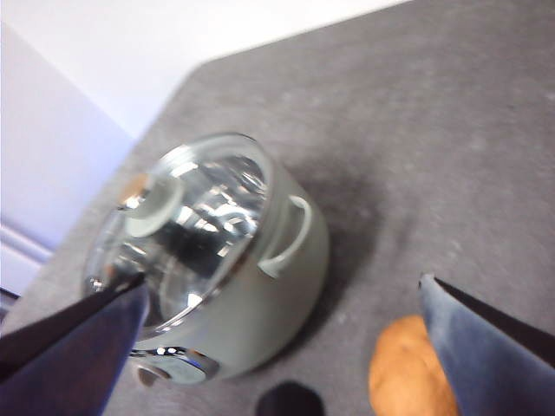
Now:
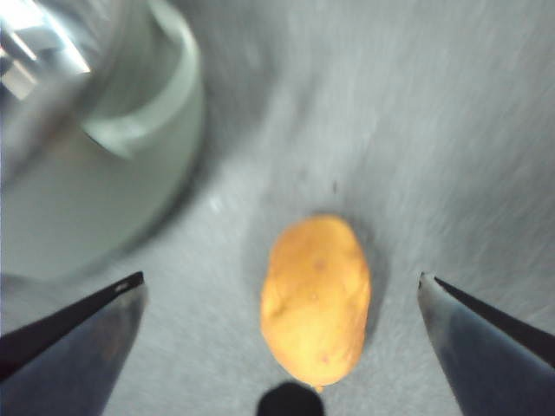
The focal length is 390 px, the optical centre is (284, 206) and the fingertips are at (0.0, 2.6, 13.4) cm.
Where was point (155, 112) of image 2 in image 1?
[291, 247]
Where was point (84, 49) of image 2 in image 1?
[254, 220]
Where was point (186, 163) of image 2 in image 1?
[318, 286]
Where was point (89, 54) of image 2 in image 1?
[256, 222]
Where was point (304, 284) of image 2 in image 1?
[394, 361]
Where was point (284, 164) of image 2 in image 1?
[390, 284]
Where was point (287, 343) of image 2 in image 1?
[386, 408]
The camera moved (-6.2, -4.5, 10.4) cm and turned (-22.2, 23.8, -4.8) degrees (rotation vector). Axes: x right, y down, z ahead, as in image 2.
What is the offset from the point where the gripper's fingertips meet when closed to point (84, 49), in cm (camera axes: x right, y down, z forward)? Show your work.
Match in image 1: (254, 220)
Lens distortion: small, but the point shifts too little to triangulate reliably
Depth ≈ 17.0 cm
Right of the camera = (x − centre x) × depth ÷ focal length = (84 − 284) × 17.0 ÷ 390 = -8.7 cm
Down from the camera = (y − centre y) × depth ÷ focal length = (49 − 206) × 17.0 ÷ 390 = -6.8 cm
Offset = (right, down, depth) − fingertips = (-8.7, -6.8, 17.0) − (0.0, 2.6, 13.4) = (-8.7, -9.4, 3.6) cm
Between the fingers? no
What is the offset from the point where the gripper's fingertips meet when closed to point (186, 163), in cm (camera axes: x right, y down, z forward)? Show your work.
Match in image 1: (318, 286)
Lens distortion: small
Without the rotation = (318, 286) rotated by (22.2, -23.8, 4.8) degrees = (149, 126)
Shift in x = 149 − 186 = -37 px
Pixels from centre = 149 − 284 = -135 px
Depth = (focal length × move right − pixels from centre × move ahead) ÷ shift = (390 × (-6.2) − (-135) × 10.4) ÷ (-37) = (-2418 − (-1404)) ÷ (-37) = -1014 ÷ (-37) = 27.4 cm
Right of the camera = (x − centre x) × depth ÷ focal length = (186 − 284) × 27.4 ÷ 390 = -6.9 cm
Down from the camera = (y − centre y) × depth ÷ focal length = (163 − 206) × 27.4 ÷ 390 = -3.0 cm
Offset = (right, down, depth) − fingertips = (-6.9, -3.0, 27.4) − (0.0, 2.6, 13.4) = (-6.9, -5.6, 14.0) cm
Between the fingers? no
